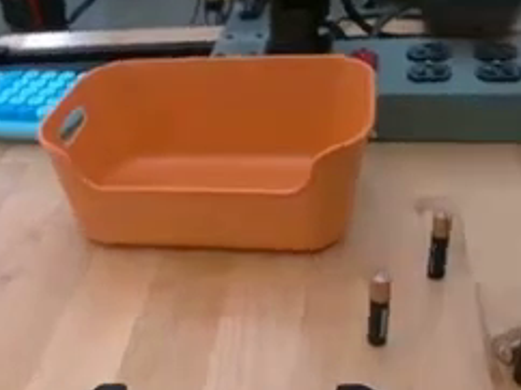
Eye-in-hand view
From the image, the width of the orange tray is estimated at eighteen centimetres.
